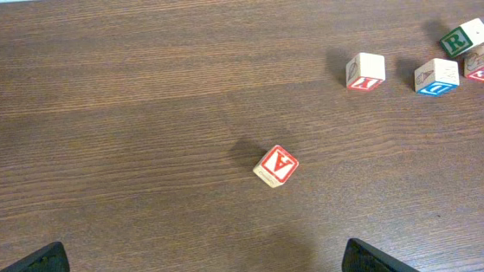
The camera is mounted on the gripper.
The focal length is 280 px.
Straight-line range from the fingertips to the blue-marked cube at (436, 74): 376 millimeters.
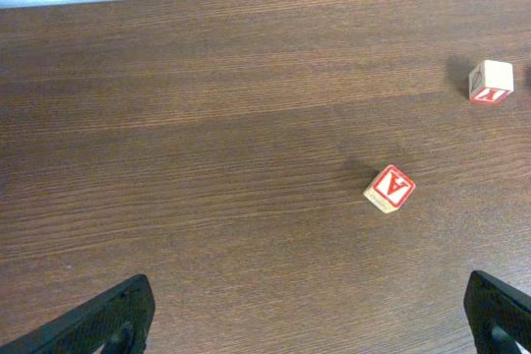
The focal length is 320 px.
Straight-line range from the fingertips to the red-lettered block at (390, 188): 200 millimeters.
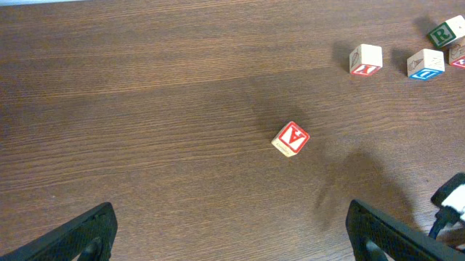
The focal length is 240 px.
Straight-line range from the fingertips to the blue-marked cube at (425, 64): 374 millimeters.
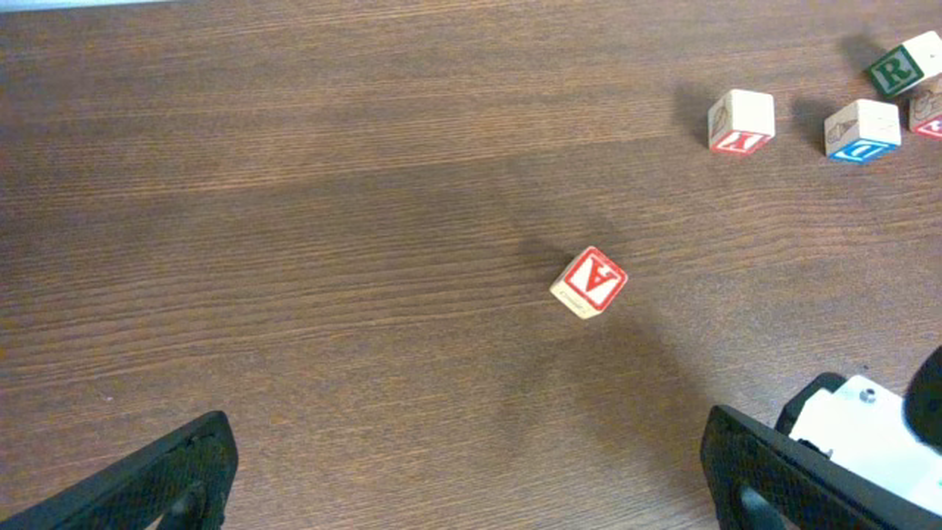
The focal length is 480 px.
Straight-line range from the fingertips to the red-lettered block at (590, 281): 199 millimeters.
